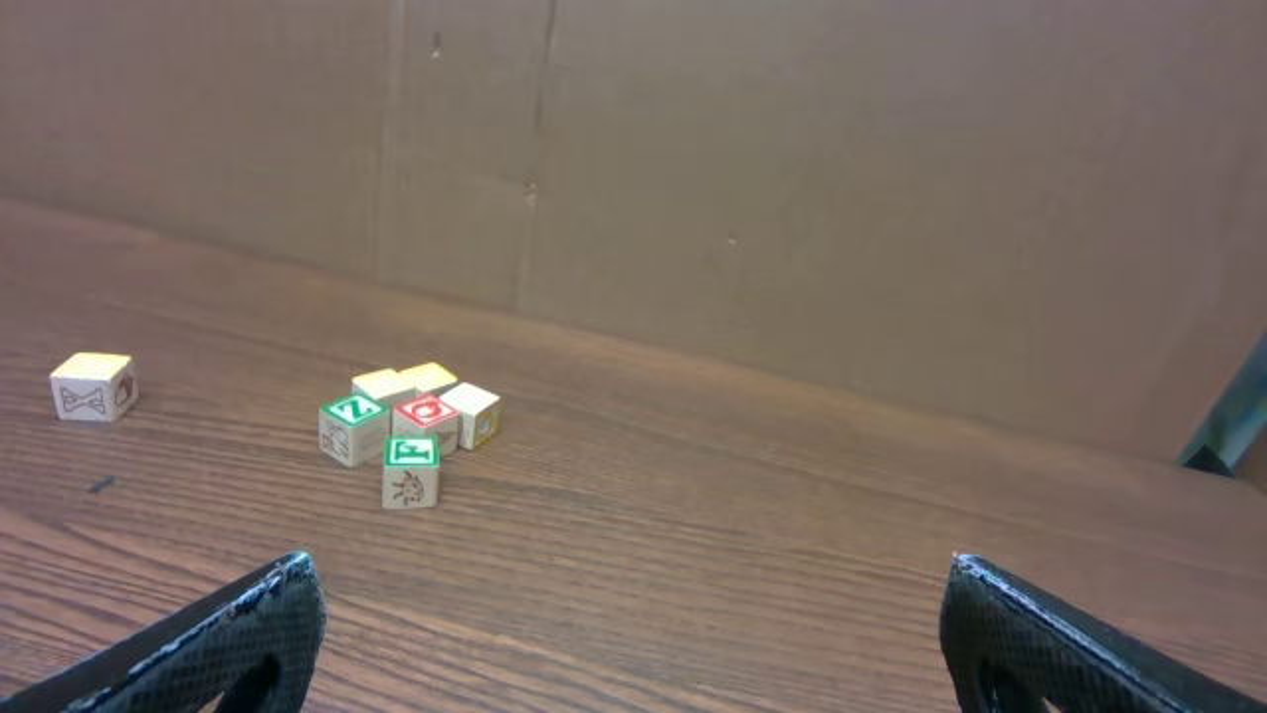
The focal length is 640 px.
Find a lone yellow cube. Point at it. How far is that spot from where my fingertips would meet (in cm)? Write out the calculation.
Where the fingertips would meet: at (626, 589), depth ≈ 9.5 cm
Lone yellow cube: at (94, 387), depth ≈ 37.6 cm
Ahead = object depth - fingertip depth = 37.6 - 9.5 = 28.1 cm
Right of the fingertips ≈ -31.5 cm
Down from the fingertips ≈ -1.5 cm
Distance = √(ahead² + right² + down²) = √(28.1² + (-31.5)² + (-1.5)²) = 42.2 cm
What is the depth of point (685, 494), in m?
0.43
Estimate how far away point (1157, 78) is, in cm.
49.6
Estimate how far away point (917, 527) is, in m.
0.45
